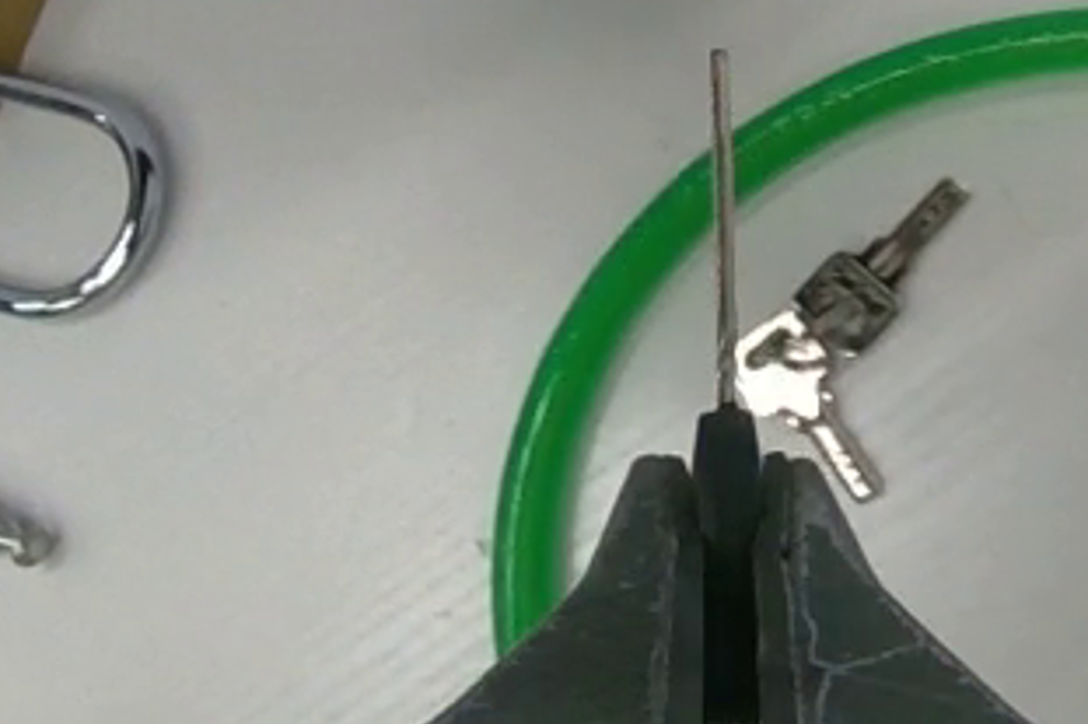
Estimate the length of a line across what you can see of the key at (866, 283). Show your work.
Actual size ≈ 4.1 cm
Opposite edges: (815, 335), (961, 189)
Size in pixels = √((961 − 815)² + (335 − 189)²) = 206 px
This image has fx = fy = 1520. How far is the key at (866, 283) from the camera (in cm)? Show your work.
Distance from the camera = focal length × actual size ÷ size in pixels = 1520 × 4.1 ÷ 206 = 30.3 cm
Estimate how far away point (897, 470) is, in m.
0.29
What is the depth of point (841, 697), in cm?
8.6
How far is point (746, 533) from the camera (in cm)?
12.0
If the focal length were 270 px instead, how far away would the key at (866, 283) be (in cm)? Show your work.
Distance from the camera = focal length × actual size ÷ size in pixels = 270 × 4.1 ÷ 206 = 5.4 cm
